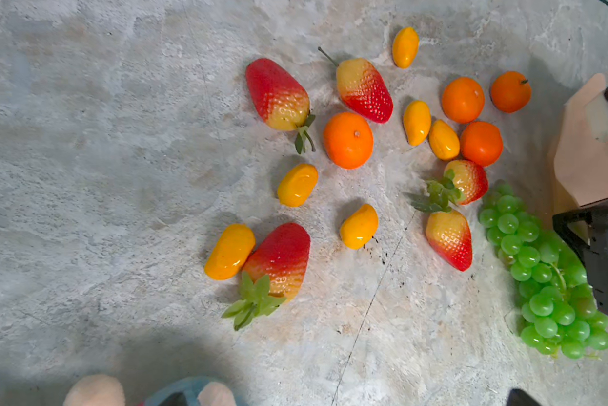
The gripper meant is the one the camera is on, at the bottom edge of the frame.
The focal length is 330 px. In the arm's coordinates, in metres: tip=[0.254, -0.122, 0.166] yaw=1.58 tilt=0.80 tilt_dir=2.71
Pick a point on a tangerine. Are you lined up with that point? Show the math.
Tangerine: at (347, 137)
Spot straight below the gripper: (261, 341)
Error right in the image ≈ 0.053 m
Error up in the image ≈ 0.144 m
Image right, in the arm's axes = (cos(yaw), sin(yaw)) = (cos(1.58), sin(1.58)) = (-0.009, 1.000)
Image up, in the arm's axes = (-sin(yaw), cos(yaw)) = (-1.000, -0.009)
Move = error right × image right + error up × image up = 0.053 × (-0.009, 1.000) + 0.144 × (-1.000, -0.009) = (-0.144, 0.052) m
New position = tip + move = (0.254, -0.122) + (-0.144, 0.052) = (0.110, -0.070) m
Distance to move = √((-0.144)² + 0.052²) = 0.153 m
Lined up (within 0.02 m)? 0.153 ≥ 0.02, so no
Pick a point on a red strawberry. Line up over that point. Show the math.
Red strawberry: at (360, 84)
Spot straight below the gripper: (261, 341)
Error right in the image ≈ 0.066 m
Error up in the image ≈ 0.190 m
Image right, in the arm's axes = (cos(yaw), sin(yaw)) = (cos(1.58), sin(1.58)) = (-0.009, 1.000)
Image up, in the arm's axes = (-sin(yaw), cos(yaw)) = (-1.000, -0.009)
Move = error right × image right + error up × image up = 0.066 × (-0.009, 1.000) + 0.190 × (-1.000, -0.009) = (-0.191, 0.064) m
New position = tip + move = (0.254, -0.122) + (-0.191, 0.064) = (0.063, -0.058) m
Distance to move = √((-0.191)² + 0.064²) = 0.201 m
Lined up before the move (within 0.02 m)? 0.201 ≥ 0.02, so no
